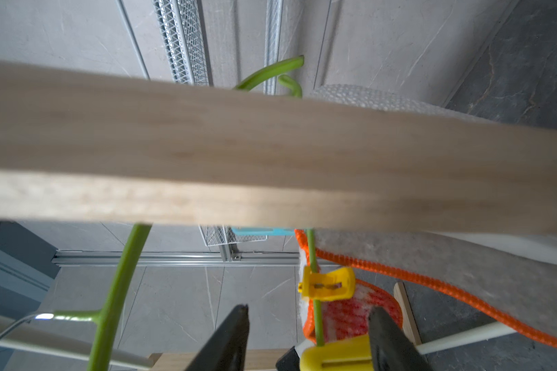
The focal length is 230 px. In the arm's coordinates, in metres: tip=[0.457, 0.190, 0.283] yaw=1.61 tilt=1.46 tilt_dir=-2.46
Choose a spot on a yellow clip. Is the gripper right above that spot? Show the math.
Yellow clip: at (336, 365)
Going straight down, the gripper lands: right of the image
Error right in the image ≈ -0.018 m
Error up in the image ≈ -0.019 m
Image right, in the arm's axes = (cos(yaw), sin(yaw)) = (cos(1.61), sin(1.61)) = (-0.039, 0.999)
Image up, in the arm's axes = (-sin(yaw), cos(yaw)) = (-0.999, -0.039)
Move = error right × image right + error up × image up = -0.018 × (-0.039, 0.999) + (-0.019) × (-0.999, -0.039) = (0.020, -0.017) m
Goal = tip + move = (0.457, 0.190) + (0.020, -0.017) = (0.477, 0.173) m
Distance to move = √(0.020² + (-0.017)²) = 0.026 m
Lined up (within 0.02 m)? 0.026 ≥ 0.02, so no
